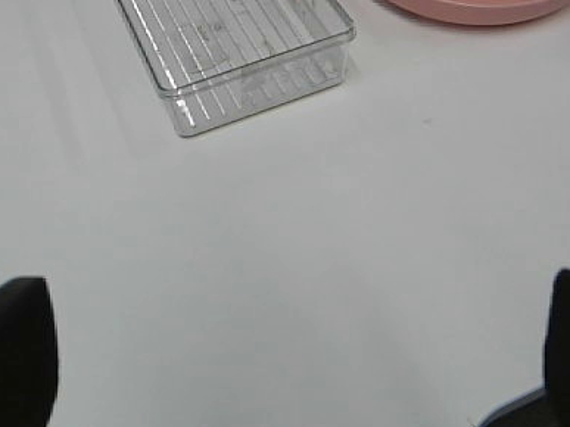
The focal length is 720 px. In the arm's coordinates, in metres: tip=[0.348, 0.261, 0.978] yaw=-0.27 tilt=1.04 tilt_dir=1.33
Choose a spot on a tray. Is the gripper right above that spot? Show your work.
Tray: pixel (240, 33)
Where the gripper would land: below the picture
Gap right in the picture ≈ -0.047 m
Gap up in the picture ≈ 0.343 m
Picture right, in the arm's axes = (cos(yaw), sin(yaw)) = (cos(-0.27), sin(-0.27)) = (0.964, -0.267)
Picture up, in the arm's axes = (-sin(yaw), cos(yaw)) = (0.267, 0.964)
Move = gap right * picture right + gap up * picture up = -0.047 * (0.964, -0.267) + 0.343 * (0.267, 0.964) = (0.046, 0.343) m
Target = tip + move = (0.348, 0.261) + (0.046, 0.343) = (0.394, 0.604) m
Length of the move = sqrt(0.046^2 + 0.343^2) = 0.346 m
Lined up (within 0.02 m)? 0.346 >= 0.02, so no
